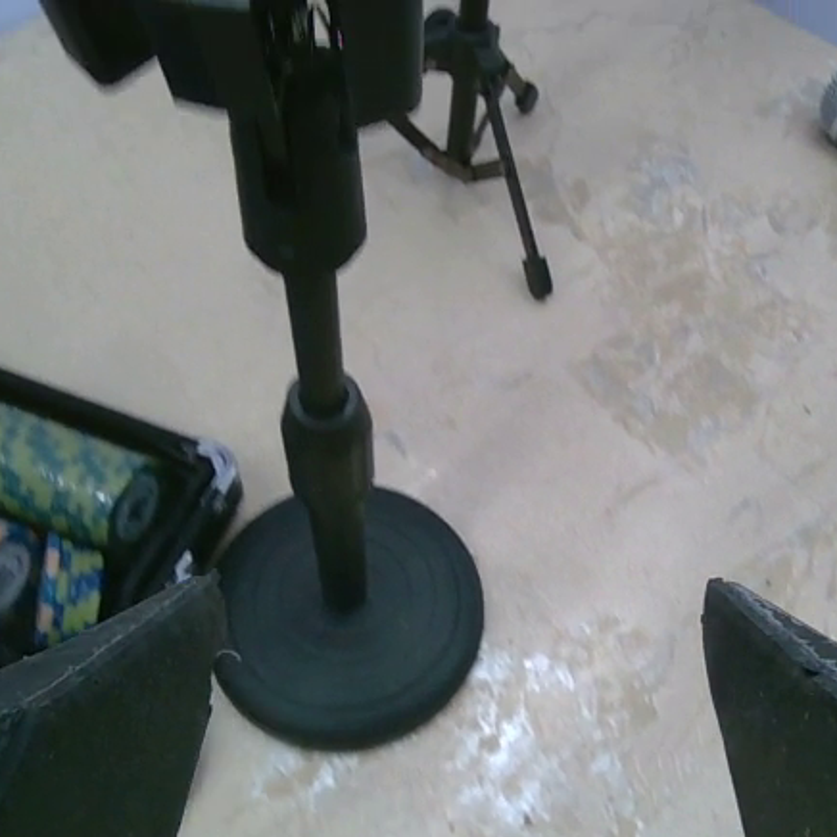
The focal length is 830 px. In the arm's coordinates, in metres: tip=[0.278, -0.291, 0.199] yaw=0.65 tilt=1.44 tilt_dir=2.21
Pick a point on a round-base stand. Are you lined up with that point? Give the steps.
Round-base stand: at (338, 680)
Going straight down, the gripper lands at: (433, 816)
Gap right in the picture ≈ -0.038 m
Gap up in the picture ≈ 0.043 m
Picture right, in the arm's axes = (cos(yaw), sin(yaw)) = (cos(0.65), sin(0.65)) = (0.796, 0.605)
Picture up, in the arm's axes = (-sin(yaw), cos(yaw)) = (-0.605, 0.796)
Move = gap right * picture right + gap up * picture up = -0.038 * (0.796, 0.605) + 0.043 * (-0.605, 0.796) = (-0.056, 0.011) m
Goal = tip + move = (0.278, -0.291) + (-0.056, 0.011) = (0.222, -0.280) m
Distance to move = sqrt((-0.056)^2 + 0.011^2) = 0.057 m
Lined up (within 0.02 m)? 0.057 >= 0.02, so no
